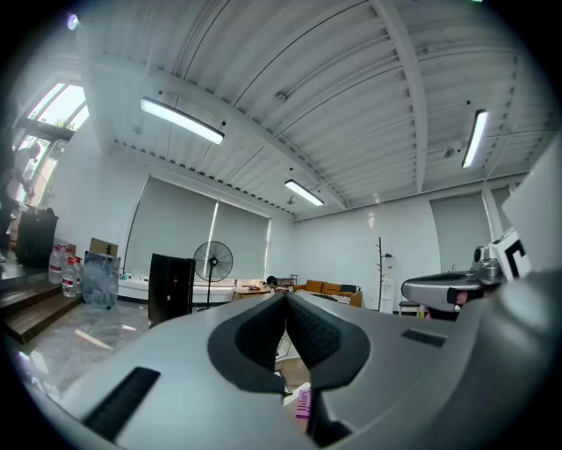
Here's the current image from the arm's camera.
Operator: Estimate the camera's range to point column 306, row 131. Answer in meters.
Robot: 1.611m
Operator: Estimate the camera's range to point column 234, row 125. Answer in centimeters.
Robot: 136.1cm
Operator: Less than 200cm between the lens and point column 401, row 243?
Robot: nope
